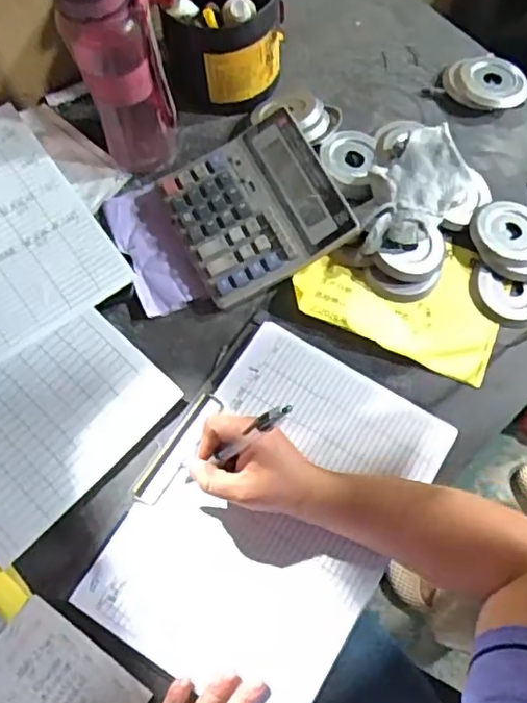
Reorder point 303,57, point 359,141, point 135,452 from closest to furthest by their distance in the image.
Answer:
point 135,452, point 359,141, point 303,57

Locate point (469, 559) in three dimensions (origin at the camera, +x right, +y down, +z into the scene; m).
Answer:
(0.159, 0.161, 0.474)

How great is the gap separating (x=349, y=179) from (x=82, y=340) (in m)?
0.315

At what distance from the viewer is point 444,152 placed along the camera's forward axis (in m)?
0.649

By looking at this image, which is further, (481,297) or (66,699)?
(481,297)

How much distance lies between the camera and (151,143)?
2.422 ft

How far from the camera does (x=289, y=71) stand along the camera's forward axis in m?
0.737

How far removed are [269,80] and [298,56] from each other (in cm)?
5.6

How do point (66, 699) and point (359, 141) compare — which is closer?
point (66, 699)

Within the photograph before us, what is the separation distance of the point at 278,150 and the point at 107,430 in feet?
1.090

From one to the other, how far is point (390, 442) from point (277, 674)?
8.55 inches

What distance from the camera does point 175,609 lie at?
0.539 meters

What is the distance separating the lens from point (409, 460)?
56.9 centimetres

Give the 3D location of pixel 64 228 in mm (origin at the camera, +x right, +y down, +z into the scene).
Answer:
(-197, -123, 642)

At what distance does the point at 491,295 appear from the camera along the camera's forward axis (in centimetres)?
63.6

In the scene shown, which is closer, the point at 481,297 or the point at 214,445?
the point at 214,445

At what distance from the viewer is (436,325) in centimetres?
62.7

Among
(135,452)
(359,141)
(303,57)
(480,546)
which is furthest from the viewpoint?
(303,57)

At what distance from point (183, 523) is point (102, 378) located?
15.8cm

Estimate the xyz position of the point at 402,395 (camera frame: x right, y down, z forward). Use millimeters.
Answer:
(135, 42, 596)

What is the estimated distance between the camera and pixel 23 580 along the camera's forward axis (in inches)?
22.01

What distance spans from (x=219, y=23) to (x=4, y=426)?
17.42 inches

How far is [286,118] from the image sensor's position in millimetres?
652
